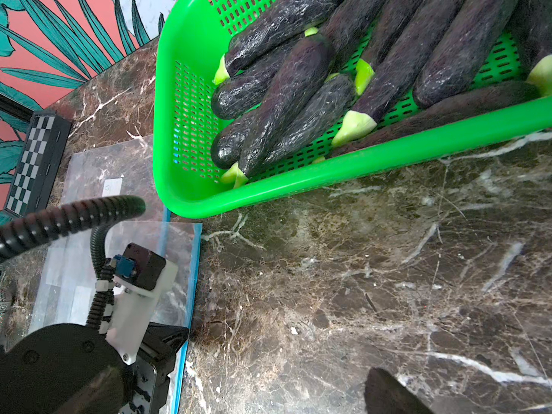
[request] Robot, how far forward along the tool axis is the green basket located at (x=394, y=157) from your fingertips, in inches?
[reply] about 4.2 inches
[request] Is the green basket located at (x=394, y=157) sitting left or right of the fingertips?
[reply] right
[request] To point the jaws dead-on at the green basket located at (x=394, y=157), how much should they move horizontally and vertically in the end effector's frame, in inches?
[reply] 3.8 inches right / 2.2 inches up
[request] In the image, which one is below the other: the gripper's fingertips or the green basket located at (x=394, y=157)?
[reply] the gripper's fingertips
